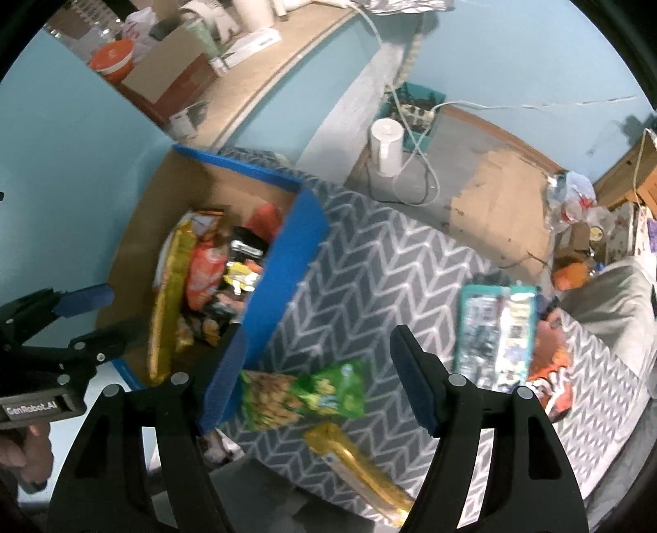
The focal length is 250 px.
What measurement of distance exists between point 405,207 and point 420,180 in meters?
0.15

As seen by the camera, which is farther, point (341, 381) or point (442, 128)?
point (442, 128)

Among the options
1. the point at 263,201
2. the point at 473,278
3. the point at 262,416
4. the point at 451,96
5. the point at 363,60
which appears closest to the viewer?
the point at 262,416

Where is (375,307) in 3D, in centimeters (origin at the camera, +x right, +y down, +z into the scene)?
(6.8, 4.9, 29.0)

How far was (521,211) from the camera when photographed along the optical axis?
2.865 feet

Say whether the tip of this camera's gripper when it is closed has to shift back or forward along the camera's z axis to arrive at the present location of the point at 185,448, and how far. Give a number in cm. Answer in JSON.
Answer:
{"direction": "back", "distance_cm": 8.3}

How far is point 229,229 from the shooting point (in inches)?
13.94

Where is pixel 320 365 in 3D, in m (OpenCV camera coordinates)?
(0.004, 0.121, 0.291)

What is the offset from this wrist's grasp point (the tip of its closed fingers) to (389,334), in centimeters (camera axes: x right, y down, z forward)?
(8.3, 4.4, 15.0)

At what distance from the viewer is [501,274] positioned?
0.839ft

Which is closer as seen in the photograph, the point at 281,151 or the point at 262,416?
the point at 262,416

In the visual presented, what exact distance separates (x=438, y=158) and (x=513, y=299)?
102.9cm

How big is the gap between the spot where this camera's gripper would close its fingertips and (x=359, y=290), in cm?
17.6

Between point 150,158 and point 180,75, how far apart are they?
0.627 ft

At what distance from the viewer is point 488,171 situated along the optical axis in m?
0.94

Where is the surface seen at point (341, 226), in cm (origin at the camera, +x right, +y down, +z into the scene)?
(3.1, -4.9, 31.8)

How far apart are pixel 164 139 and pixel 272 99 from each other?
0.857 ft

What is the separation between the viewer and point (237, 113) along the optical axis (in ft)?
1.22

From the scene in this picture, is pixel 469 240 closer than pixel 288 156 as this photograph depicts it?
No

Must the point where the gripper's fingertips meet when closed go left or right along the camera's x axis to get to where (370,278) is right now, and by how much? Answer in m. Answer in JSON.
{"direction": "right", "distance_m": 0.062}

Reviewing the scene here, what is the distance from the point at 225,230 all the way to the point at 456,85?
122.3 centimetres

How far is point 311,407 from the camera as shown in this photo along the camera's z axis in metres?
0.24

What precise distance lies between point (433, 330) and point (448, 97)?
125.3cm

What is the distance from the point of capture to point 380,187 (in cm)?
105.1

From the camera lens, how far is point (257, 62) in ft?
1.30

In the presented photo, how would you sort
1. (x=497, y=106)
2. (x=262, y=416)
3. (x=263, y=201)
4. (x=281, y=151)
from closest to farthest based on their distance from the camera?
(x=262, y=416)
(x=263, y=201)
(x=281, y=151)
(x=497, y=106)

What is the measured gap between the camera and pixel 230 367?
0.301 ft
